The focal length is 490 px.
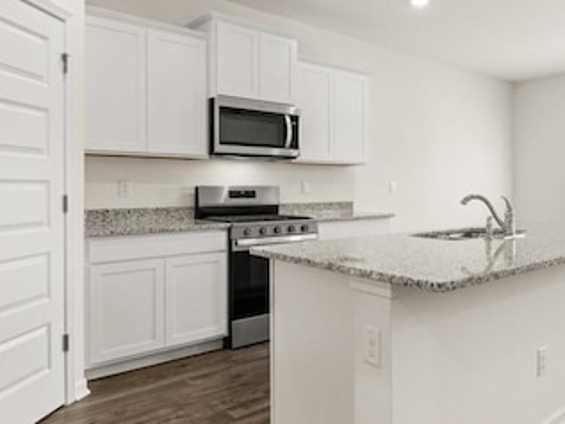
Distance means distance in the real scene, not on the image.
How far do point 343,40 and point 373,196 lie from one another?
5.49 feet

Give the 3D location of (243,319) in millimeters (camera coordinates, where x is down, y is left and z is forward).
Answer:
(762, 242, 3690)

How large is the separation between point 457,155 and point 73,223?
4714 millimetres

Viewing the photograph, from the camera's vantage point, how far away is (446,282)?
1353 mm

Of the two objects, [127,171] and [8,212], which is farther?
[127,171]

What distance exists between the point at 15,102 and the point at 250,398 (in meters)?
1.87

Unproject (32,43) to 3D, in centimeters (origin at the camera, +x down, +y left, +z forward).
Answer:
(-82, 116, 262)

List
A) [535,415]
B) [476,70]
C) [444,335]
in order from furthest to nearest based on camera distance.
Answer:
[476,70]
[535,415]
[444,335]

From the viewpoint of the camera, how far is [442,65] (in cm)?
588

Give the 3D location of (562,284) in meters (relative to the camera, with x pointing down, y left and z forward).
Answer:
(0.35, -1.34, 2.17)

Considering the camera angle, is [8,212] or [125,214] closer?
[8,212]

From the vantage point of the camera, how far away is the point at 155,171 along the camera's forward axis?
12.9ft

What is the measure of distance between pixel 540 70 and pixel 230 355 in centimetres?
529

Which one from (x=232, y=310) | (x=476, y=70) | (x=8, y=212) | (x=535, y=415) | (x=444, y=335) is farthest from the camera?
(x=476, y=70)

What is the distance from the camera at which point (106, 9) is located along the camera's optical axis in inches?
138

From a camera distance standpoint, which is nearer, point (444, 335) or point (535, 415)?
point (444, 335)

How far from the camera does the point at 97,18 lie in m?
3.31

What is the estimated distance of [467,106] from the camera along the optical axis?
6.19 m

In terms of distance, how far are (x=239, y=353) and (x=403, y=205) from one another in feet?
9.21

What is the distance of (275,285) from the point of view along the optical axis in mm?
2206

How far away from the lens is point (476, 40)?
15.9 ft

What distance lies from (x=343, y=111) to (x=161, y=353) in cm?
253

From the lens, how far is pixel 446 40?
4.92 metres
